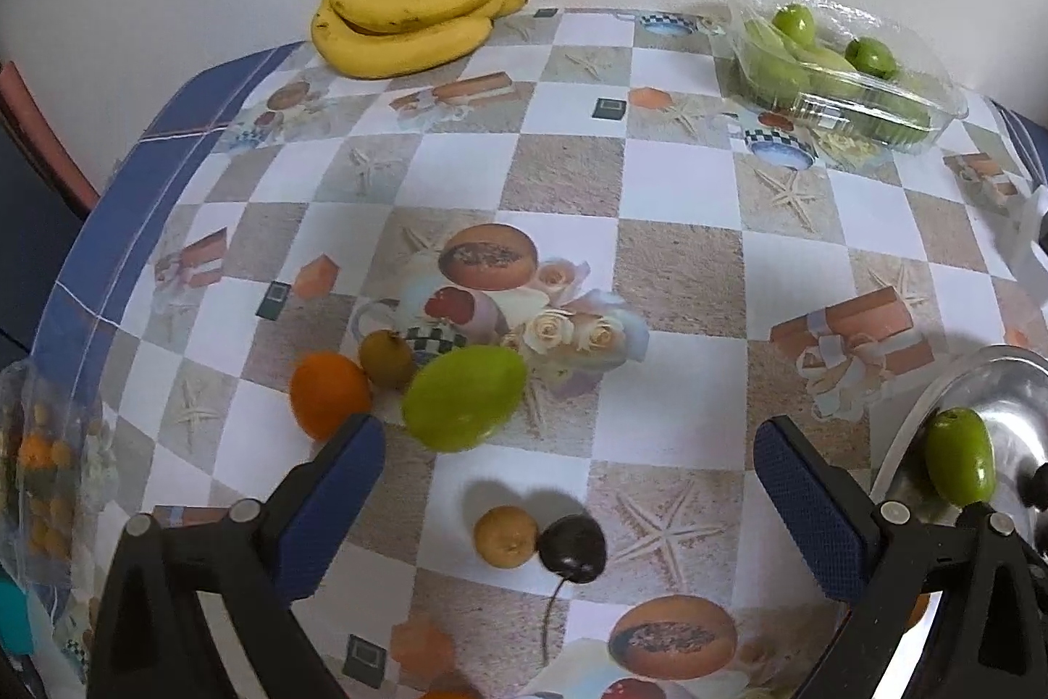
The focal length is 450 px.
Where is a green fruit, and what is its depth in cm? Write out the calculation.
Location: (463, 395)
Edge pixels: (434, 359), (495, 429)
Size in the image = sqrt((495 - 434)^2 + (429 - 359)^2) = 93 px
True size: about 3.6 cm
Depth = focal length * true size / size in the image = 450 * 3.6 / 93 = 17.4 cm
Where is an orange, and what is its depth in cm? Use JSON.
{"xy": [330, 388], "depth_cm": 16.6}
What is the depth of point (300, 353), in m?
0.208
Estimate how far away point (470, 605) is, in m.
0.147
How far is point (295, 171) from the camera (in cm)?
27.7
